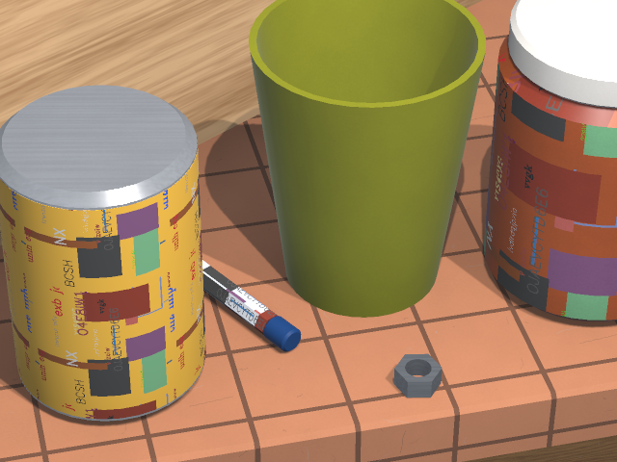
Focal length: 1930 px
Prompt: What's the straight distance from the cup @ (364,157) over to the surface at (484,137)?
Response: 6.8 inches.

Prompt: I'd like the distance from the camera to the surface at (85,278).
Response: 27.1 inches.

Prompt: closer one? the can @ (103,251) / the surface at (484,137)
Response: The can @ (103,251).

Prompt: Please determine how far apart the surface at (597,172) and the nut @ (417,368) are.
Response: 4.1 inches.

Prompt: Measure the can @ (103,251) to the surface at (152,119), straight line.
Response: 2.2 inches.

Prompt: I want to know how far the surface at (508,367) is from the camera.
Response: 30.0 inches.

